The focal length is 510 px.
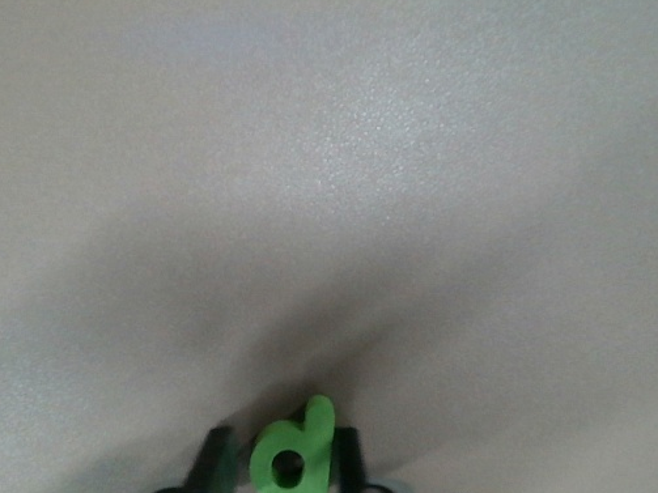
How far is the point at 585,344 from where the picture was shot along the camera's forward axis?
15.3 cm

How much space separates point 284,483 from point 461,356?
0.065 meters

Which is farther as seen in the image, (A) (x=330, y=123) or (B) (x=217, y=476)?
(A) (x=330, y=123)

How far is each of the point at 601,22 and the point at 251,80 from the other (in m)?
0.102

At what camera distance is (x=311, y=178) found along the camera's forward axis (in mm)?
149

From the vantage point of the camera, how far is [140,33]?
0.147 metres

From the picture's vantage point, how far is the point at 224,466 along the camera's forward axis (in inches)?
5.43

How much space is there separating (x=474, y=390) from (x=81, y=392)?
120 millimetres

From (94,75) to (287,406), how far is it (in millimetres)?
113

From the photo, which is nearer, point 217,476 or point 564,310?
point 217,476

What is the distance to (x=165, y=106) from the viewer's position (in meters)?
0.148

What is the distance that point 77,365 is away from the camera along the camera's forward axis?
0.150 meters

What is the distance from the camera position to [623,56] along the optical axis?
15.0cm

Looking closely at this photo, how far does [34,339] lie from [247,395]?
67 millimetres

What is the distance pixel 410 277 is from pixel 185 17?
10.0 centimetres

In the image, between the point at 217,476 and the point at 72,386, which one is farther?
the point at 72,386

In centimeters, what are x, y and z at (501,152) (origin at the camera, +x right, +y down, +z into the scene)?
(5.0, -2.7, 15.0)

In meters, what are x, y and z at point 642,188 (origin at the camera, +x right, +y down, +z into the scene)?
(0.093, -0.017, 0.151)

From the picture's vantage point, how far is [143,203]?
0.487 ft

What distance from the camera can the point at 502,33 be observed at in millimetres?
149

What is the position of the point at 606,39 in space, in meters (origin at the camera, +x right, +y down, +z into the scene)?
(0.080, -0.059, 0.149)
